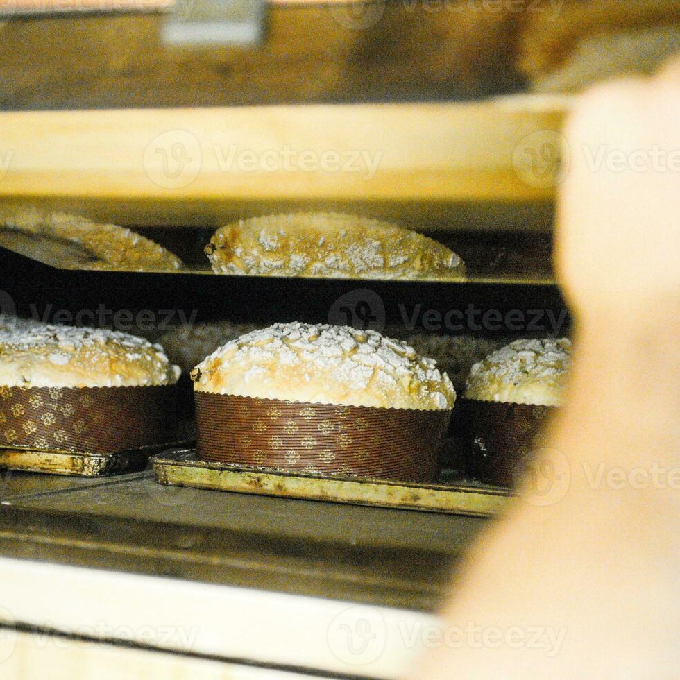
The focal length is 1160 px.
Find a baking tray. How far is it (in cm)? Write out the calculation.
Position in the image: (329, 486)
Endpoints: (155, 470), (503, 504)
Size in the image = sqrt((503 - 155)^2 + (504 - 470)^2) = 350 px
Physical size ≈ 28.2 cm
Depth = focal length * physical size / size in the image = 1160 * 28.2 / 350 = 93.5 cm
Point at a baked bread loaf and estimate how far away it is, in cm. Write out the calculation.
Position in the image: (326, 369)
Endpoints: (203, 361), (448, 379)
Size in the image = sqrt((448 - 203)^2 + (379 - 361)^2) = 246 px
Physical size ≈ 20.7 cm
Depth = focal length * physical size / size in the image = 1160 * 20.7 / 246 = 97.6 cm
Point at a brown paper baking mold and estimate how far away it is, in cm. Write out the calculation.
Position in the image: (320, 436)
Endpoints: (199, 426), (442, 447)
Size in the image = sqrt((442 - 199)^2 + (447 - 426)^2) = 244 px
Physical size ≈ 20.3 cm
Depth = focal length * physical size / size in the image = 1160 * 20.3 / 244 = 96.5 cm
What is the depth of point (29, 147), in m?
0.81
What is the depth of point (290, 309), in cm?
121.2
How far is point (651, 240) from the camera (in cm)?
73.1
